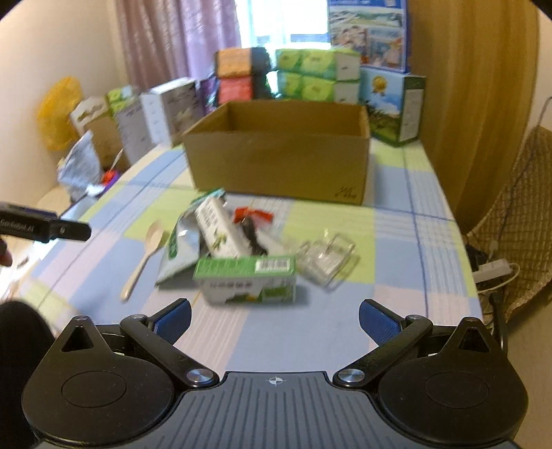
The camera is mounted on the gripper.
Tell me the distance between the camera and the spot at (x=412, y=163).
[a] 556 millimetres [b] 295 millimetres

a

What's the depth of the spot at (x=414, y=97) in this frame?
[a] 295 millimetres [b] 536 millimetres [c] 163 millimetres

b

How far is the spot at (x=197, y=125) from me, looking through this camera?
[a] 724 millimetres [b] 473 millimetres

b

